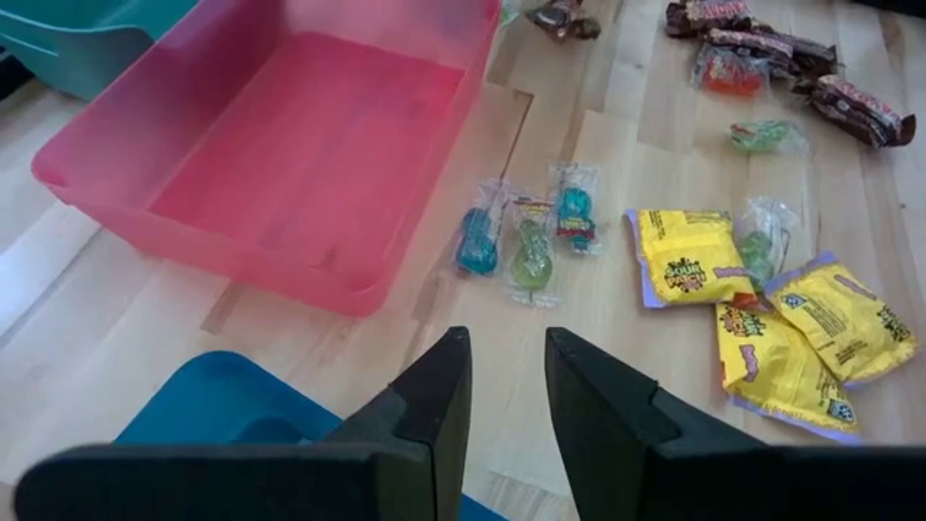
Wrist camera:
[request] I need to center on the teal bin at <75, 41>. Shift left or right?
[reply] Left, that's it.
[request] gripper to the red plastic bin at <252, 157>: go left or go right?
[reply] For the red plastic bin at <252, 157>, it's left.
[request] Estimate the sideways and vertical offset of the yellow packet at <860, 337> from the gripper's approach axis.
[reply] To line the gripper up with the yellow packet at <860, 337> in its own frame, it should move 22.0 cm to the right and 7.8 cm down.
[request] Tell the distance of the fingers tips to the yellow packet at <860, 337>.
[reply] The fingertips are 27.5 cm from the yellow packet at <860, 337>.
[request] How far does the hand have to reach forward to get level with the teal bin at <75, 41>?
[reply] 20.0 cm or so.
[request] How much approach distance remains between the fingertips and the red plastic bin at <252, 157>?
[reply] 23.6 cm from the fingertips.
